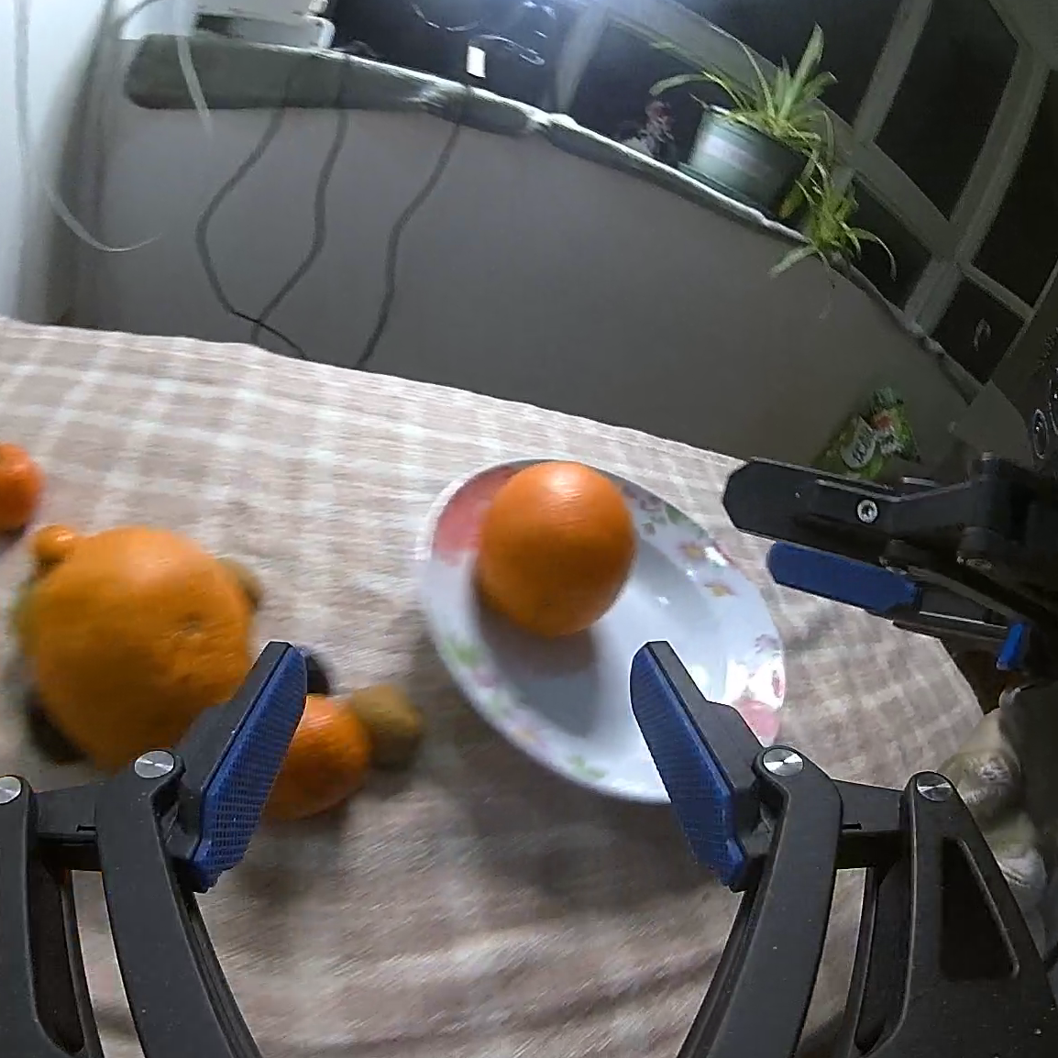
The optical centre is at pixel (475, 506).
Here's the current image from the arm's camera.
x, y, z in millimeters of the potted plant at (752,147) relative to the camera (x right, y down, z forward)?
(359, -450, 545)

